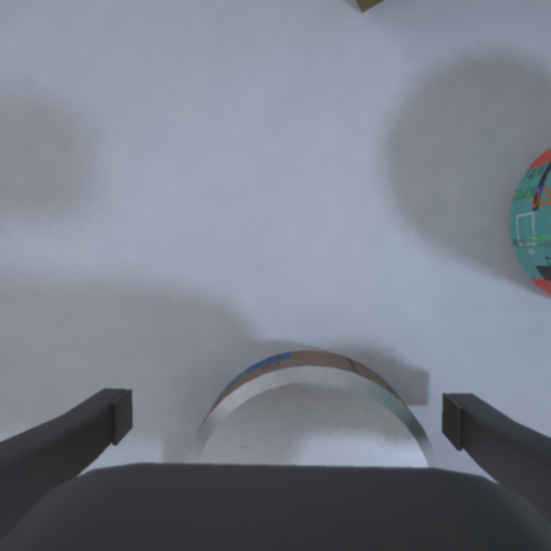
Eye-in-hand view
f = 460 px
The estimated distance from the can at <311, 417> to the spot at pixel <492, 251> is 9.5 centimetres.
The distance of the spot at pixel <284, 288> from the spot at pixel <457, 152> is about 8.4 centimetres.
The distance of the spot at pixel <542, 311> from the spot at pixel <515, 61> is about 9.5 centimetres.
By my estimate, the can at <311, 417> is 14.5 centimetres from the camera.
Measured from the camera, the spot at pixel <542, 311> is 17.5 centimetres away.
From where the picture was taken, the spot at pixel <122, 303> is about 18.2 centimetres away.
From the viewpoint of this photo, the spot at pixel <284, 288> is 17.9 centimetres away.
